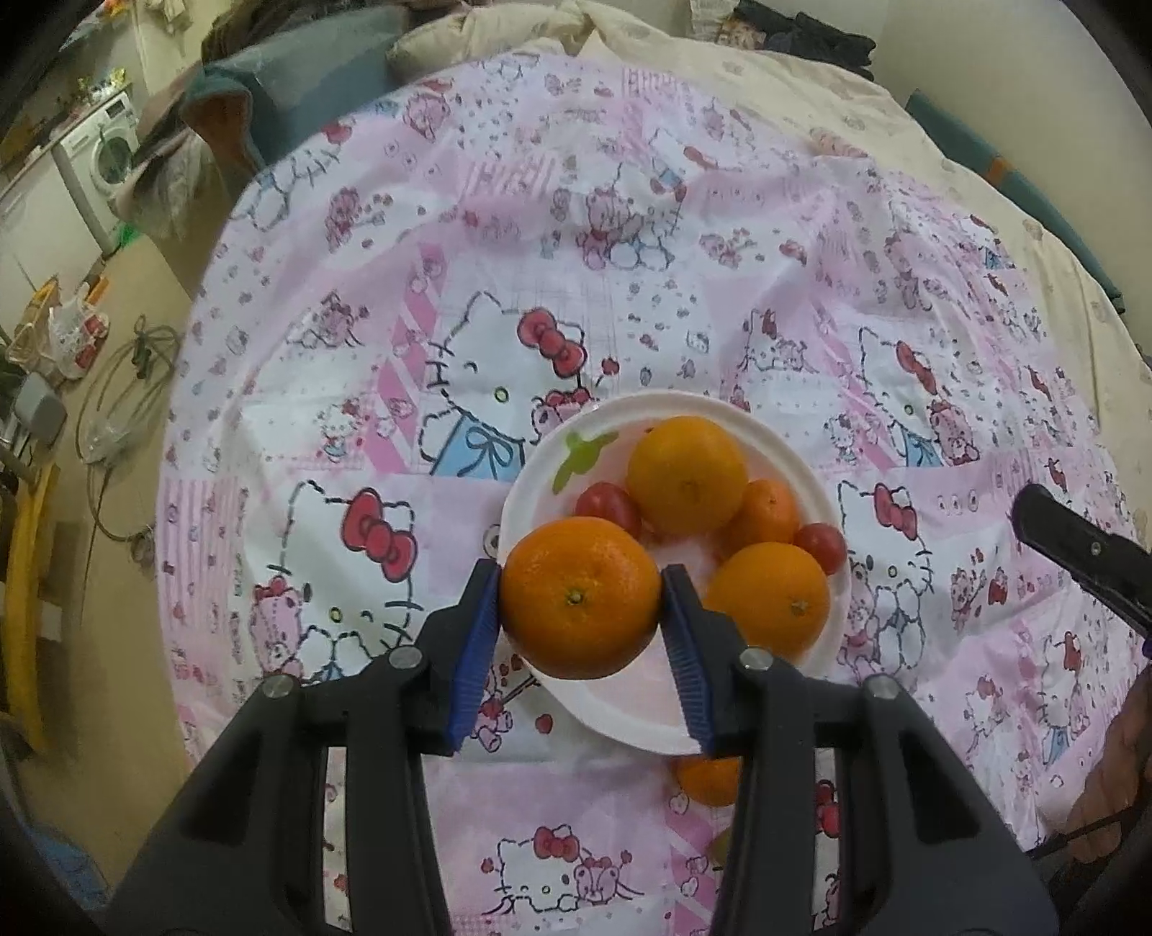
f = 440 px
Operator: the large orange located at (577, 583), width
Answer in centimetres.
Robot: 4.0 cm
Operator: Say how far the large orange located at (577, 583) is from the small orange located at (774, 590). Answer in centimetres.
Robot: 12.4 cm
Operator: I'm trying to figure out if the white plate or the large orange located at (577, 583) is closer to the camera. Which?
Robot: the large orange
